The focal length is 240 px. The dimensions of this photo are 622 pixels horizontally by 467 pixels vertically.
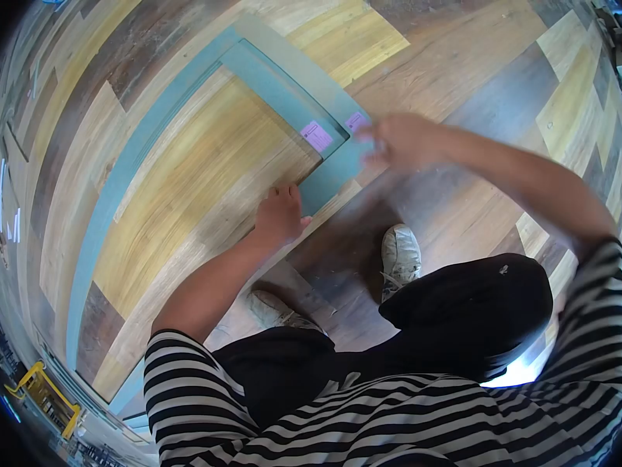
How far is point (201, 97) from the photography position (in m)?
0.458

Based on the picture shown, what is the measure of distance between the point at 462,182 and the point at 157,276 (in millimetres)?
868

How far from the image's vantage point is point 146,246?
0.556 metres

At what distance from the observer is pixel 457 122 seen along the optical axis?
18.20 inches

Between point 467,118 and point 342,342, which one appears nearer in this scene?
point 467,118

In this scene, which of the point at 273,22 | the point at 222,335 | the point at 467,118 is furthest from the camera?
the point at 222,335

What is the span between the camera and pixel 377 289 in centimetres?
56.4

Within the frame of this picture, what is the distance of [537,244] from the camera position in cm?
55.9

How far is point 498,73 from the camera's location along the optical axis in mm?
405

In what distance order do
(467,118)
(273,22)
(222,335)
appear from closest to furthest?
(273,22)
(467,118)
(222,335)

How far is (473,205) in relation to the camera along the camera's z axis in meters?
0.526

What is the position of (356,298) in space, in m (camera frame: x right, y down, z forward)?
(0.112, 0.164, 0.582)

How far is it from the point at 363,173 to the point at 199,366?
466mm

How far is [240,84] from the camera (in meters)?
0.458

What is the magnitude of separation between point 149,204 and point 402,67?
2.384 feet

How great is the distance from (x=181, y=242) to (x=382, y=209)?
503 mm

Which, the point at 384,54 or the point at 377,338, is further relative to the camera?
the point at 377,338

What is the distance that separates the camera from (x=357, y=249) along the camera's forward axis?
550 mm

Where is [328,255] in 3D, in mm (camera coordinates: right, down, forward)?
(41, 52, 557)

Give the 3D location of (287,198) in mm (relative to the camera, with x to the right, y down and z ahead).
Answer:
(-45, -66, 454)

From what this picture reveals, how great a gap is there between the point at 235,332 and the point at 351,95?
2.233 ft

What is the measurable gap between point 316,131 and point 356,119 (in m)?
0.088

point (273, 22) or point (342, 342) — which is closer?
point (273, 22)
